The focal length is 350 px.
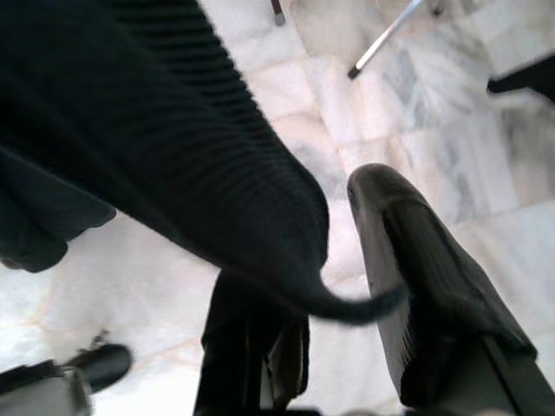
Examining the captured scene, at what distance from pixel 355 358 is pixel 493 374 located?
2.532 ft

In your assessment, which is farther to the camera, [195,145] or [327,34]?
[327,34]

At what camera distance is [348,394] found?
2.446ft

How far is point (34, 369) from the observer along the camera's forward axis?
350 mm

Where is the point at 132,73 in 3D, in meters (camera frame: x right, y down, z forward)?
(-0.027, -0.024, 0.064)

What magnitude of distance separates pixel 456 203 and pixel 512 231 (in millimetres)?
181

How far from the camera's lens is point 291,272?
79mm

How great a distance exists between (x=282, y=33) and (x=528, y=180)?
2.725 feet

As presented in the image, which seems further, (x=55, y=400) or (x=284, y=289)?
(x=55, y=400)

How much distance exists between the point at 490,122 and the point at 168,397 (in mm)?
1116

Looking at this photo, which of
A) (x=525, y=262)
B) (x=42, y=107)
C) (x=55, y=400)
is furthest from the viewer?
(x=525, y=262)

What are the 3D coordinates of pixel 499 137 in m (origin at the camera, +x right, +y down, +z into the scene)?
(0.661, -0.204, 1.040)

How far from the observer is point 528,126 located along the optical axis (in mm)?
1086

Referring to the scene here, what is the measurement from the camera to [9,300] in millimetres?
639

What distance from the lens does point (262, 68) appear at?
916 millimetres

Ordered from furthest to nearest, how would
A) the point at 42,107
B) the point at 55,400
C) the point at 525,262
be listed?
the point at 525,262 > the point at 55,400 > the point at 42,107

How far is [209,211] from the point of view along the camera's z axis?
7.2cm

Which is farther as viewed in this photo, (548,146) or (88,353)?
(548,146)

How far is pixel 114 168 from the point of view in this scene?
6.5cm

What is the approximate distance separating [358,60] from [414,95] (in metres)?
0.190

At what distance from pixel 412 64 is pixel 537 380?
1.129 metres

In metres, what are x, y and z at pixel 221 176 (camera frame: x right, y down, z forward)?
(-0.012, -0.006, 0.073)

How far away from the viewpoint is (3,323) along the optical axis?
2.053 feet
